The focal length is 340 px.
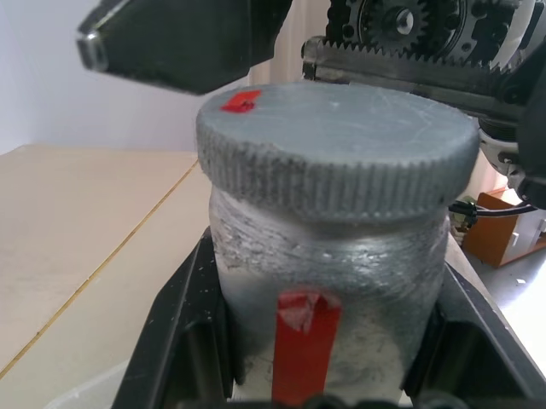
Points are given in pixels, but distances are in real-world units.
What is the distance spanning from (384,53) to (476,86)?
0.028 m

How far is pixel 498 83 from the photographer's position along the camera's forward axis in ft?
0.301

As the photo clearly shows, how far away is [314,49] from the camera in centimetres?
10.6

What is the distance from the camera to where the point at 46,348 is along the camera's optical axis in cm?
24.6

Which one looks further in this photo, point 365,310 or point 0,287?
point 0,287

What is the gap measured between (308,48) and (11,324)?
309mm

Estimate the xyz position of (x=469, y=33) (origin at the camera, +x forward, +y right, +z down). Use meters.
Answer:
(0.094, 0.055, -0.049)

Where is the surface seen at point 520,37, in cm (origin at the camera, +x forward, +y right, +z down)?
(9.2, 6.8, -4.7)

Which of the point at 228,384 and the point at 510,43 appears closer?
the point at 228,384

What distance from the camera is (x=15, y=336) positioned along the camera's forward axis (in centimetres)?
25.6

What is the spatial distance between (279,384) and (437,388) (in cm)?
3.1

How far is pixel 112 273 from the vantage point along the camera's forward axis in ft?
1.053

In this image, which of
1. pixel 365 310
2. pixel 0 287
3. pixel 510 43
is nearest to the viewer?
pixel 365 310

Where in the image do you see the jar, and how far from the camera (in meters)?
(328, 294), 0.054 meters

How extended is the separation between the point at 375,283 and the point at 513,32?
8.7cm

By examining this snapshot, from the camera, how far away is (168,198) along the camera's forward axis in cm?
46.1

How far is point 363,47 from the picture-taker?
0.340 feet

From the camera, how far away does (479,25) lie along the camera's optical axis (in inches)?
3.64
